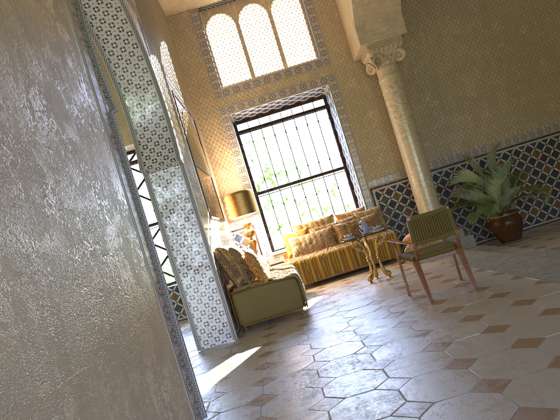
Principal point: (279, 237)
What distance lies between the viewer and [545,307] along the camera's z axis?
195 inches

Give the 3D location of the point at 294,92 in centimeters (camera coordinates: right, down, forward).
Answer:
(39, -390, 1310)

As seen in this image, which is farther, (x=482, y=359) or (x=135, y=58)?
(x=135, y=58)

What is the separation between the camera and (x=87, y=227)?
3280mm

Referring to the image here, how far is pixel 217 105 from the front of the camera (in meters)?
13.1

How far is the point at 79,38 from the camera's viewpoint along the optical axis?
4.42 meters

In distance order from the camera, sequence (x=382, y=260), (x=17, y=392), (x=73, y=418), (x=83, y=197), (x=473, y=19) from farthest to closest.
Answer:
(x=473, y=19) → (x=382, y=260) → (x=83, y=197) → (x=73, y=418) → (x=17, y=392)

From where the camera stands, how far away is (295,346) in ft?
21.3

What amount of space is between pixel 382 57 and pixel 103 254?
10573 millimetres

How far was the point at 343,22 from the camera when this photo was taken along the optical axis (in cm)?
1293

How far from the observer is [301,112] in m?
14.1

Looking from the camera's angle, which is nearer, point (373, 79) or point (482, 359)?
point (482, 359)

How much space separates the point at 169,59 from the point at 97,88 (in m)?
6.88

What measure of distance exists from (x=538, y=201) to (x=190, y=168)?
965 cm

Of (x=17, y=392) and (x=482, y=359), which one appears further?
(x=482, y=359)

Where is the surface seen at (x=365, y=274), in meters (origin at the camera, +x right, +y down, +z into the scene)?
(1.98, 0.88, 11.26)

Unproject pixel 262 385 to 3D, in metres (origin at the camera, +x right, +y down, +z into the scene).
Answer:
(-0.19, 1.60, 5.24)

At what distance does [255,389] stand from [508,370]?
256 cm

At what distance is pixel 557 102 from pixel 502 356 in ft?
38.3

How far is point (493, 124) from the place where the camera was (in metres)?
13.1

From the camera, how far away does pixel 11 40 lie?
9.78 ft

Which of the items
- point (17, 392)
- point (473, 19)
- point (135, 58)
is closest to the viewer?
point (17, 392)

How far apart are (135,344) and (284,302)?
514 cm
